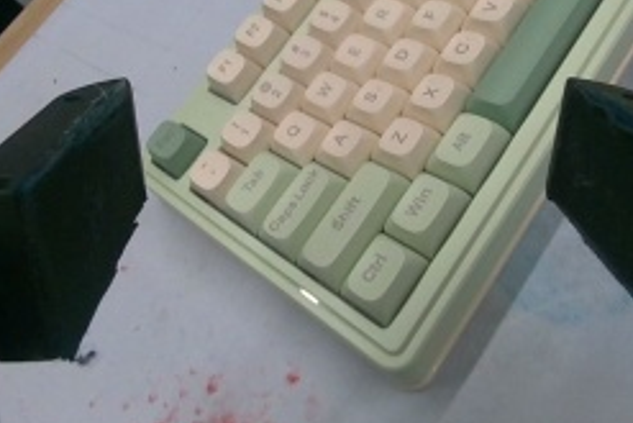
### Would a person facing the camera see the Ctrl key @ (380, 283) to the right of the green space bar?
yes

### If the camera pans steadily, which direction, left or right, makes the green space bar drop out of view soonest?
left

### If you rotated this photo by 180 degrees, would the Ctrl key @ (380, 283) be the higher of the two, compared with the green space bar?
yes

